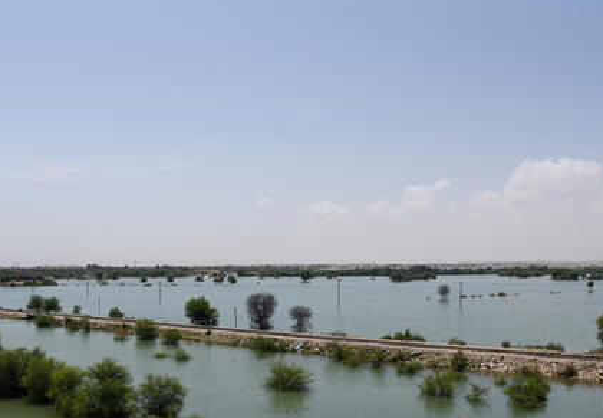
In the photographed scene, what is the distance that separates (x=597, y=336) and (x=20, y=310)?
238ft

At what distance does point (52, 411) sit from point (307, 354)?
814 inches

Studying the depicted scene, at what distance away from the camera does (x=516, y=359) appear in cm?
3348

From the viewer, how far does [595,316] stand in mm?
61176

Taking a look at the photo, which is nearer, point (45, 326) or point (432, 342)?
point (432, 342)

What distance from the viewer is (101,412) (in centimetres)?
2281

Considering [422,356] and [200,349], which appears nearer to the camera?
[422,356]

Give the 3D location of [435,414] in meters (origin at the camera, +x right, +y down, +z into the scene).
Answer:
(6.43, 9.90, 23.61)

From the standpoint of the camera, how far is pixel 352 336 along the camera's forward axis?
46.6 m

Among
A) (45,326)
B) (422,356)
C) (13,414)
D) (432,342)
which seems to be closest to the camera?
(13,414)

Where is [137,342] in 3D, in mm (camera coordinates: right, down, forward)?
(-15822, 12977, 47618)

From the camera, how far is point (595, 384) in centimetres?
2914

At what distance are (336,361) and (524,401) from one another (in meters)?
15.8

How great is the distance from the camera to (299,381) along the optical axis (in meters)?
28.7

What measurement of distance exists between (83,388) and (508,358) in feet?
87.0

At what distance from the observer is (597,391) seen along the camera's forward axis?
2769cm

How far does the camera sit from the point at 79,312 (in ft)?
233

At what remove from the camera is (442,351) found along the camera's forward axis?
120ft

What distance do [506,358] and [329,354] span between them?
513 inches

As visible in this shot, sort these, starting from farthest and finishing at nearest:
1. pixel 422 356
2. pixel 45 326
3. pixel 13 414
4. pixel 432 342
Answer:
pixel 45 326
pixel 432 342
pixel 422 356
pixel 13 414

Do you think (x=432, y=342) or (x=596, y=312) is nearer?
(x=432, y=342)

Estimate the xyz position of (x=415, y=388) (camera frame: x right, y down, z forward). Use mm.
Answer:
(6684, 10599, 28969)

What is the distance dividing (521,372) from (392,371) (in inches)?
323
